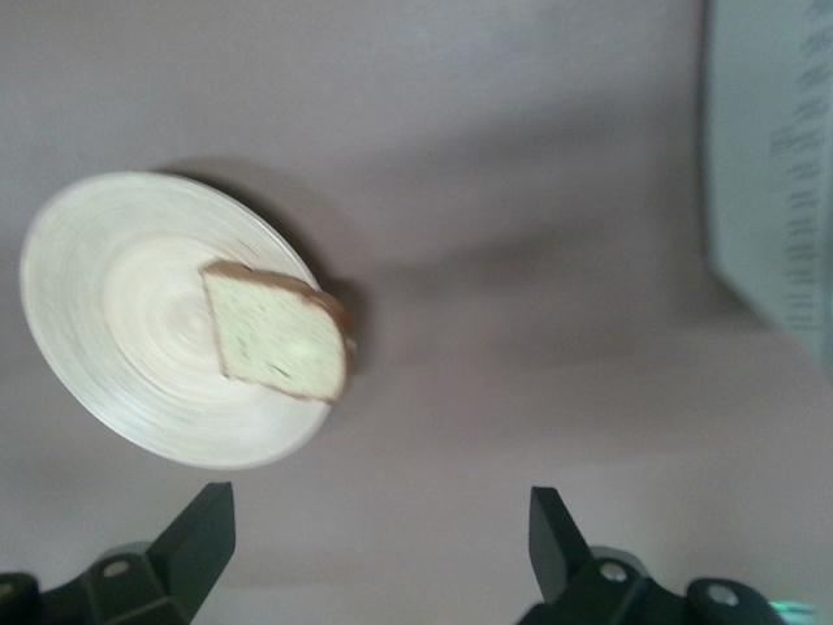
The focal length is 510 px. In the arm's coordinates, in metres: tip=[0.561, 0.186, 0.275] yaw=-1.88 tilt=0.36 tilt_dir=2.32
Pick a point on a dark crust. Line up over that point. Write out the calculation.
Dark crust: pixel (310, 296)
Spot straight below the gripper: (464, 244)
Error right in the picture ≈ -0.119 m
Error up in the picture ≈ -0.033 m
Picture right, in the arm's axes = (cos(yaw), sin(yaw)) = (cos(-1.88), sin(-1.88)) = (-0.304, -0.953)
Picture up, in the arm's axes = (-sin(yaw), cos(yaw)) = (0.953, -0.304)
Move = error right · picture right + error up · picture up = -0.119 · (-0.304, -0.953) + (-0.033) · (0.953, -0.304) = (0.005, 0.123) m
Target = tip + move = (0.561, 0.186) + (0.005, 0.123) = (0.566, 0.309) m
Distance to move = √(0.005² + 0.123²) = 0.123 m
Lined up before moving (within 0.02 m)? 0.123 ≥ 0.02, so no
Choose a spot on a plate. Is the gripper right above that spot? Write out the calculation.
Plate: pixel (117, 246)
Spot straight below the gripper: (464, 244)
Error right in the picture ≈ -0.311 m
Error up in the picture ≈ -0.007 m
Picture right, in the arm's axes = (cos(yaw), sin(yaw)) = (cos(-1.88), sin(-1.88)) = (-0.304, -0.953)
Picture up, in the arm's axes = (-sin(yaw), cos(yaw)) = (0.953, -0.304)
Move = error right · picture right + error up · picture up = -0.311 · (-0.304, -0.953) + (-0.007) · (0.953, -0.304) = (0.088, 0.299) m
Target = tip + move = (0.561, 0.186) + (0.088, 0.299) = (0.649, 0.485) m
Distance to move = √(0.088² + 0.299²) = 0.312 m
Lined up (within 0.02 m)? 0.312 ≥ 0.02, so no
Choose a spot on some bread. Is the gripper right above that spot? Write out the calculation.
Bread: pixel (284, 335)
Spot straight below the gripper: (464, 244)
Error right in the picture ≈ -0.150 m
Error up in the picture ≈ -0.074 m
Picture right, in the arm's axes = (cos(yaw), sin(yaw)) = (cos(-1.88), sin(-1.88)) = (-0.304, -0.953)
Picture up, in the arm's axes = (-sin(yaw), cos(yaw)) = (0.953, -0.304)
Move = error right · picture right + error up · picture up = -0.150 · (-0.304, -0.953) + (-0.074) · (0.953, -0.304) = (-0.025, 0.165) m
Target = tip + move = (0.561, 0.186) + (-0.025, 0.165) = (0.536, 0.351) m
Distance to move = √((-0.025)² + 0.165²) = 0.167 m
Lined up (within 0.02 m)? 0.167 ≥ 0.02, so no
